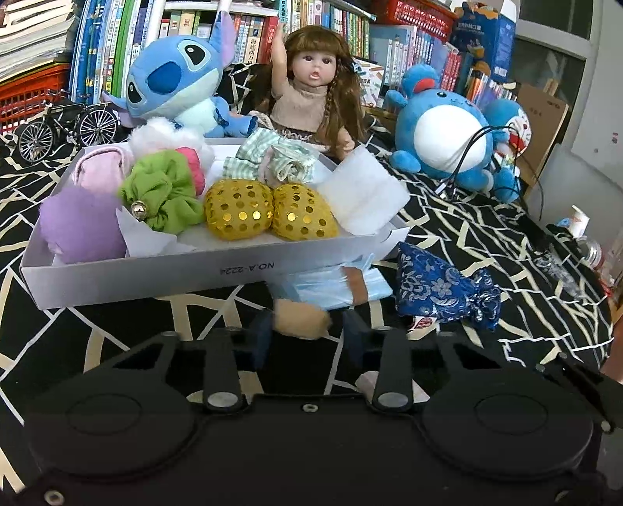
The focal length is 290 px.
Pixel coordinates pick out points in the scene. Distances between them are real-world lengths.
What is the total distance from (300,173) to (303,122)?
0.737 feet

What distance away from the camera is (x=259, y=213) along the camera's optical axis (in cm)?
22.3

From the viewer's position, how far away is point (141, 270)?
149mm

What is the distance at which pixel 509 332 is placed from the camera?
0.212 metres

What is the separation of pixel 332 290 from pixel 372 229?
0.084m

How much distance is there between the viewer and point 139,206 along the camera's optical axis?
18.7 cm

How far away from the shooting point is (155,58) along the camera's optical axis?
278 millimetres

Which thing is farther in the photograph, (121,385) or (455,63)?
(455,63)

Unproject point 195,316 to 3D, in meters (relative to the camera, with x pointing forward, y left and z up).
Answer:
(0.166, 0.070, -0.043)

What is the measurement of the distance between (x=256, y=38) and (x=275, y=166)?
35.5 centimetres

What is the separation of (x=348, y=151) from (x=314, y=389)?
0.387m

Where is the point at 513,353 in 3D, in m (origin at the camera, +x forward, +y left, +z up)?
(0.192, -0.175, -0.092)

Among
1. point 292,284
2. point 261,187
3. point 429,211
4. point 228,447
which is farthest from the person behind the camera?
point 429,211

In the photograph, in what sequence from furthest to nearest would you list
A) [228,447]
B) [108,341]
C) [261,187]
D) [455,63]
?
1. [455,63]
2. [261,187]
3. [108,341]
4. [228,447]

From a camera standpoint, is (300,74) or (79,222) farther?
(300,74)

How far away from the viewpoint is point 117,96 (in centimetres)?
36.1

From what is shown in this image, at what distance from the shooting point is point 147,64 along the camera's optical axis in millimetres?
278

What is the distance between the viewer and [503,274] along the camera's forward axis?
29.1cm

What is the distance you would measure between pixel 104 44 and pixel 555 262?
2.656ft

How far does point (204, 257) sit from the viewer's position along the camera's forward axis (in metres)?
0.165

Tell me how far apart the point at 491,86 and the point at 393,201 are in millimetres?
674

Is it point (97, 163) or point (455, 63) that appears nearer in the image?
point (97, 163)

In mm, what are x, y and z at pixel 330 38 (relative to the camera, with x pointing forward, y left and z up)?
(354, -32, 311)
